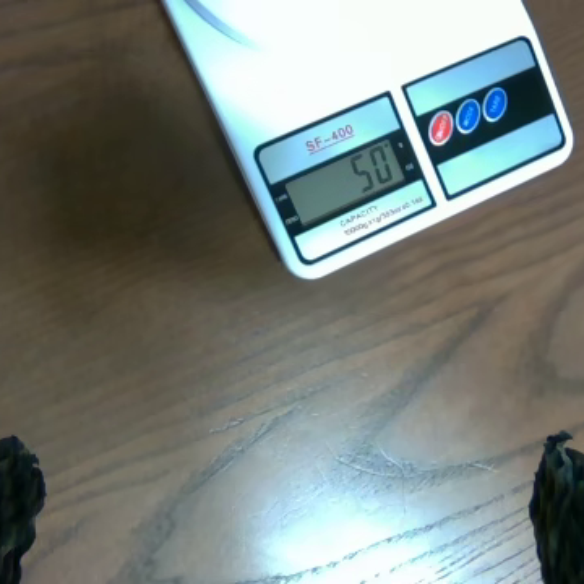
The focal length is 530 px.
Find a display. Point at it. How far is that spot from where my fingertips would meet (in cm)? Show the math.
Where the fingertips would meet: at (287, 479), depth ≈ 9.5 cm
Display: at (360, 176), depth ≈ 23.1 cm
Forward = object depth - fingertip depth = 23.1 - 9.5 = 13.6 cm
Right of the fingertips ≈ 3.1 cm
Down from the fingertips ≈ -8.5 cm
Distance = √(forward² + right² + down²) = √(13.6² + 3.1² + (-8.5)²) = 16.3 cm
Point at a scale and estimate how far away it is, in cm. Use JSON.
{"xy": [386, 99], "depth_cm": 23.2}
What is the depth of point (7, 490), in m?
0.09
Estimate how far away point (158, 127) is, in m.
0.24
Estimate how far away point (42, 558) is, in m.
0.22
